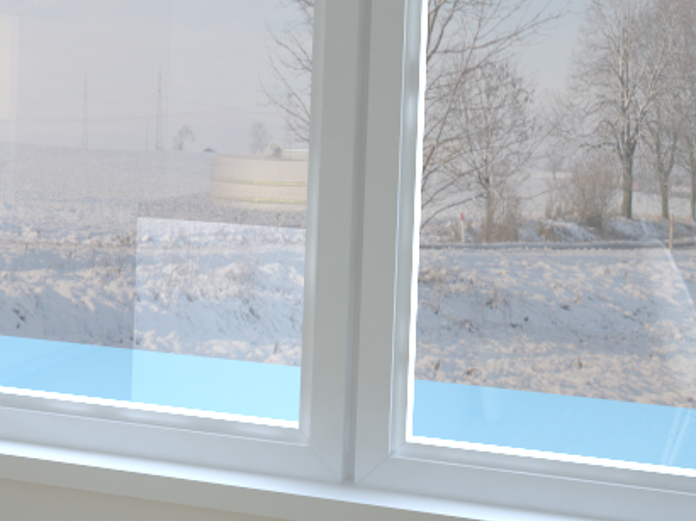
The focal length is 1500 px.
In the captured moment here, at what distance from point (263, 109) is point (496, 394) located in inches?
27.3

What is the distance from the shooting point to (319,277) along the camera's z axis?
9.53 feet

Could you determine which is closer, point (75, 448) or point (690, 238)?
point (690, 238)

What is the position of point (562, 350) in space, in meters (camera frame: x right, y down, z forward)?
(0.39, 0.16, 2.84)

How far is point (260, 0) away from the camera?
2910mm

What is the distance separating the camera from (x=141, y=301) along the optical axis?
9.96 feet

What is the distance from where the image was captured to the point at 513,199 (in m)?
2.83

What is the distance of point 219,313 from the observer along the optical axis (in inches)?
118

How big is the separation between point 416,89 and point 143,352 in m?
0.77

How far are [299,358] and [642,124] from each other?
0.78 m

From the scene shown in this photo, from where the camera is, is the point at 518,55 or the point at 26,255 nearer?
the point at 518,55

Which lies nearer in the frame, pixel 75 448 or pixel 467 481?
pixel 467 481

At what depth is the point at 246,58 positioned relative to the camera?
115 inches

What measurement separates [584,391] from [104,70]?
112 centimetres

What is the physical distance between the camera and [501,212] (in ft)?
9.31

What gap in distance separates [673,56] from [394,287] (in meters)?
0.65

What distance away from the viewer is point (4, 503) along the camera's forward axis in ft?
10.0

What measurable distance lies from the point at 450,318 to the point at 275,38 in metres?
0.63

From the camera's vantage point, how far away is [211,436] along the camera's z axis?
2991 millimetres

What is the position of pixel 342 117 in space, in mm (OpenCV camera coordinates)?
(-11, -271, 2860)

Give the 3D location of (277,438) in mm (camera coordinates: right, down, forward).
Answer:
(-140, 344, 2977)
